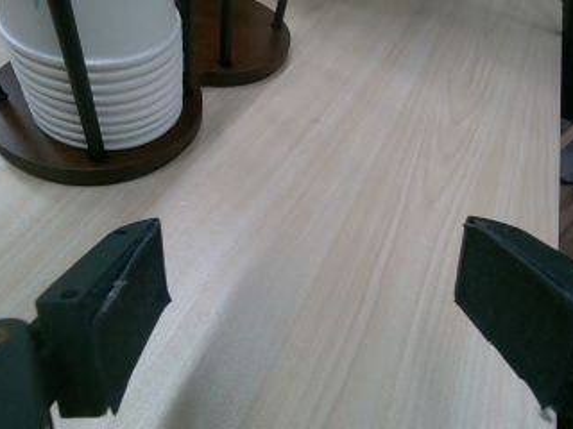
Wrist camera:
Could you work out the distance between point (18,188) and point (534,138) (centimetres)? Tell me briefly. Straight-line distance, point (18,188) to point (534,138): 31.0 cm.
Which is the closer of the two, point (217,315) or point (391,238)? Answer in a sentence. Comparing point (217,315) with point (391,238), the nearer to the camera is point (217,315).
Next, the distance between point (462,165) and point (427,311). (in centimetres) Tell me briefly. The estimated distance from point (427,311) to point (462,165) is 10.8 cm.
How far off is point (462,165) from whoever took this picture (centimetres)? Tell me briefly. The photo places point (462,165) at a depth of 23.8 cm.
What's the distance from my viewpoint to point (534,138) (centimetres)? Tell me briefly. The camera sees point (534,138) at a depth of 27.0 cm.
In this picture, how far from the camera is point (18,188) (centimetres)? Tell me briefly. Looking through the camera, point (18,188) is about 17.0 cm away.
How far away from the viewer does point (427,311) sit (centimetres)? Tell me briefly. Measured from the camera, point (427,311) is 17.3 cm away.
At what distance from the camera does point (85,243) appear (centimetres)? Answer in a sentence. From where the picture was taken, point (85,243) is about 16.0 cm away.
